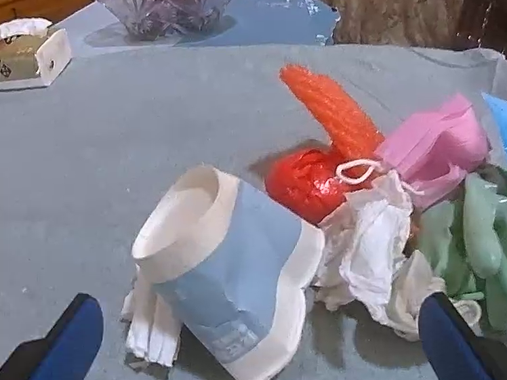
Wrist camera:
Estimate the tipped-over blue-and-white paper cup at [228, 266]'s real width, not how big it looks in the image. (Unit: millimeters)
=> approximately 82 millimeters
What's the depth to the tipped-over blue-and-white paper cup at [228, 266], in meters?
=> approximately 0.149 meters
